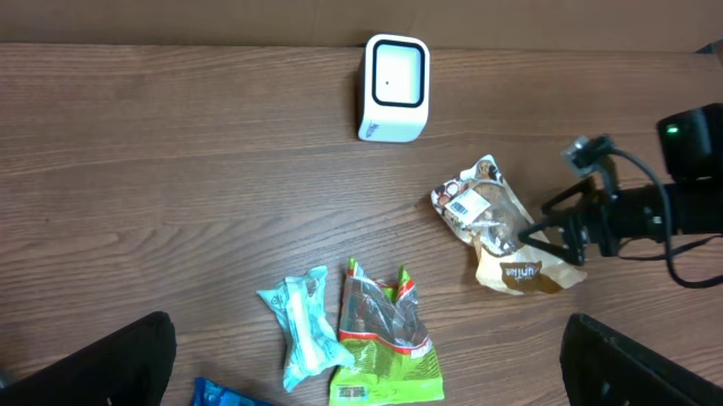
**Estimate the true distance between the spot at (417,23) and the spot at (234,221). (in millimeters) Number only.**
395

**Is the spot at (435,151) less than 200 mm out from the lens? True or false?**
False

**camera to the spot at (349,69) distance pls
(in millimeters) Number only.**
561

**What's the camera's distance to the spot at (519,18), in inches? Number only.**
22.8

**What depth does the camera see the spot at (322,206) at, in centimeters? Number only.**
49.1

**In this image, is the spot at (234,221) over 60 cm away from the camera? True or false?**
False

